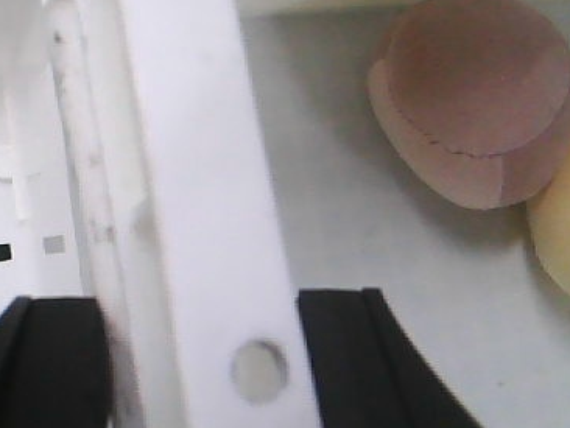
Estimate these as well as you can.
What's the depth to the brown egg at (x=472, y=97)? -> roughly 11.8 in
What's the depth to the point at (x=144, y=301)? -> roughly 3.5 in
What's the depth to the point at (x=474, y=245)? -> roughly 13.9 in
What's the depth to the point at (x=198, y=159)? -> roughly 3.2 in
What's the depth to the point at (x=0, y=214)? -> roughly 11.1 in
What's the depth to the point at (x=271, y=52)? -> roughly 12.9 in
